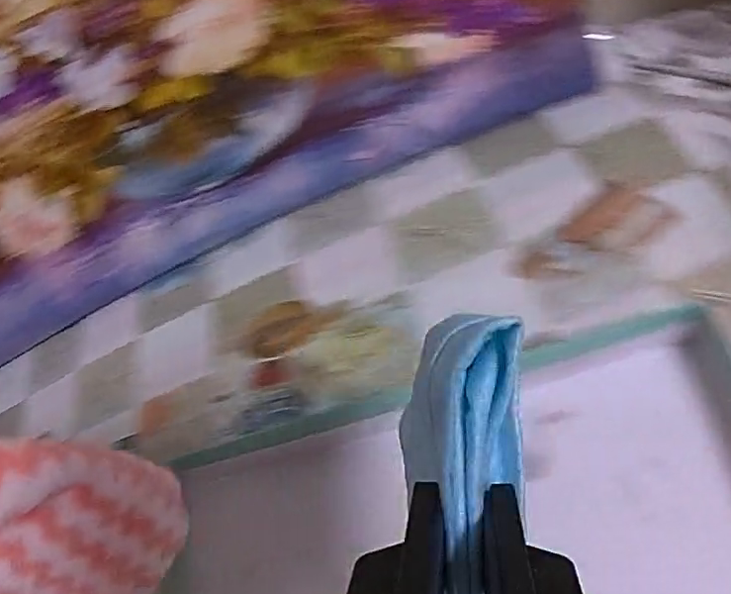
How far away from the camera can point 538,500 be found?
260 mm

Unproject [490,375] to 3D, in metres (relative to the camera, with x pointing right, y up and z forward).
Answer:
(0.026, -0.016, 0.124)

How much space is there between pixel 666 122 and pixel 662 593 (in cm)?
30.3

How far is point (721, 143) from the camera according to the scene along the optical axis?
1.122 ft

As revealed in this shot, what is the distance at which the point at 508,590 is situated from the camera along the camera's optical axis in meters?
0.084

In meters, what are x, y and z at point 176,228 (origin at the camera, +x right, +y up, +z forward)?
(-0.145, 0.053, 0.448)

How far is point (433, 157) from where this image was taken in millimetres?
427

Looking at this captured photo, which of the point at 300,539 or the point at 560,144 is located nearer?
the point at 300,539

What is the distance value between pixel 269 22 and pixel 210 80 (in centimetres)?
5.7

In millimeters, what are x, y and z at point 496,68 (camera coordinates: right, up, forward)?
(87, 162, 400)

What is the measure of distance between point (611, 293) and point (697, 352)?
0.200 feet

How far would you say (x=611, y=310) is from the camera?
30.6 centimetres

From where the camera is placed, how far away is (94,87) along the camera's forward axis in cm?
38.4

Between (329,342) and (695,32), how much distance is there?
38.9 centimetres

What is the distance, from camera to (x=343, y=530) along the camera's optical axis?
28.7 cm

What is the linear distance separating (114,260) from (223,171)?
0.385ft

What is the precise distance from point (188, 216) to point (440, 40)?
0.221 metres

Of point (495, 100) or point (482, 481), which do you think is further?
point (495, 100)

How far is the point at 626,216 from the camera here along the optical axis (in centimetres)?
33.6

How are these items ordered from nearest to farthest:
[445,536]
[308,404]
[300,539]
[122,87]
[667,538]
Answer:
[445,536] → [667,538] → [300,539] → [308,404] → [122,87]

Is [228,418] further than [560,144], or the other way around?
[560,144]

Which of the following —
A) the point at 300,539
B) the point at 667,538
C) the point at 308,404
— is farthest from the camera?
the point at 308,404

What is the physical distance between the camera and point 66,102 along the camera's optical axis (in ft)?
1.270
